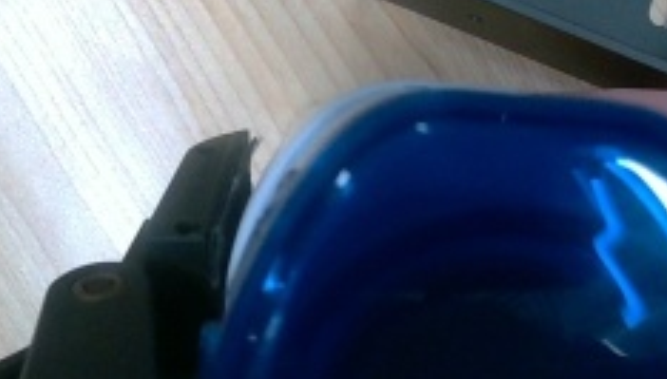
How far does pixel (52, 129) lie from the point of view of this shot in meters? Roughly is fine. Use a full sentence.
Pixel (52, 129) lies at roughly 0.19 m from the camera.

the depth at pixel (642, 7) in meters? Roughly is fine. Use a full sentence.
Pixel (642, 7) lies at roughly 0.20 m from the camera.

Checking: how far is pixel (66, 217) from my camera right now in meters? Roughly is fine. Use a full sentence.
The depth of pixel (66, 217) is 0.19 m.

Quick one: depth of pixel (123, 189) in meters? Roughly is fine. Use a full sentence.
Pixel (123, 189) appears at a camera distance of 0.19 m.

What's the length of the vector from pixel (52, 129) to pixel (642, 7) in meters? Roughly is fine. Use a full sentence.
The actual distance between pixel (52, 129) and pixel (642, 7) is close to 0.19 m.

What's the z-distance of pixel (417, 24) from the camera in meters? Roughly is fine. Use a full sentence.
Seen from the camera, pixel (417, 24) lies at a depth of 0.19 m.

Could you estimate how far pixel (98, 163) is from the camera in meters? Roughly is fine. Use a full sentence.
Pixel (98, 163) has a depth from the camera of 0.19 m.

